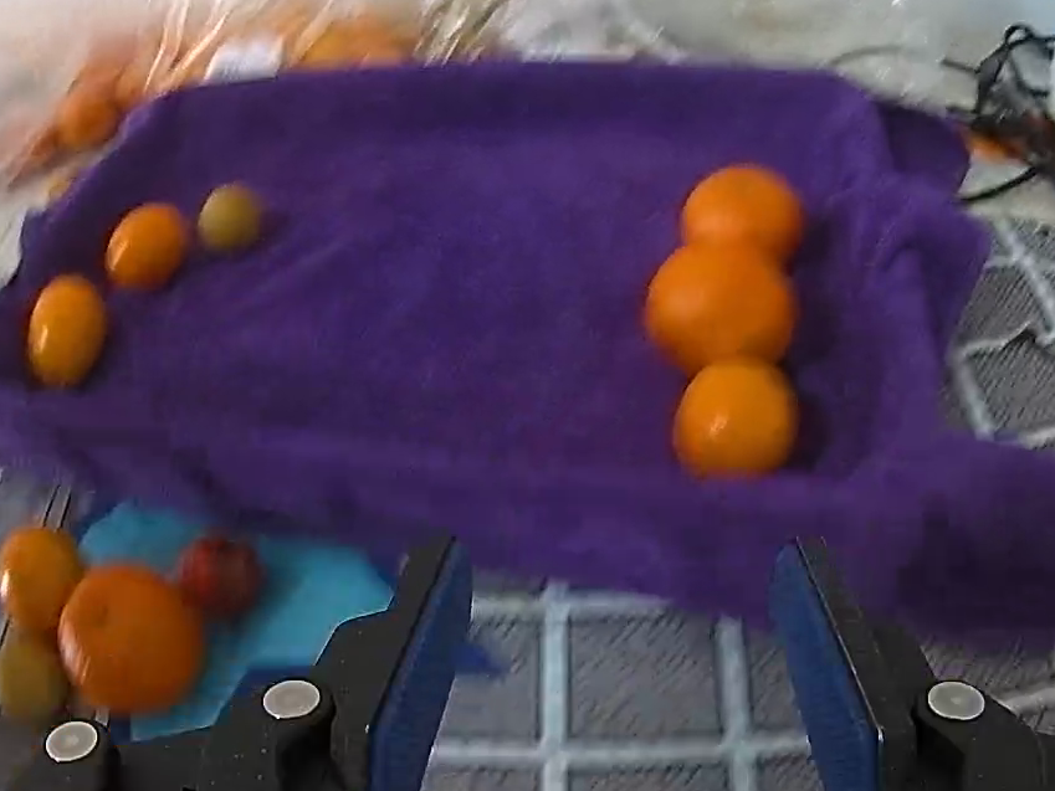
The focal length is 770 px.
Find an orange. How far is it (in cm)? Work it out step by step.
Position in the image: (721, 301)
Edges: (645, 308), (794, 308)
Span in pixels = 794 − 645 = 149 px
Real span ≈ 4.1 cm
Distance from the camera = focal length × real span ÷ span in pixels = 770 × 4.1 ÷ 149 = 21.2 cm
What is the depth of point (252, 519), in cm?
19.1
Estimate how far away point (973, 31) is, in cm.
43.1
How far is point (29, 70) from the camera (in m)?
0.326
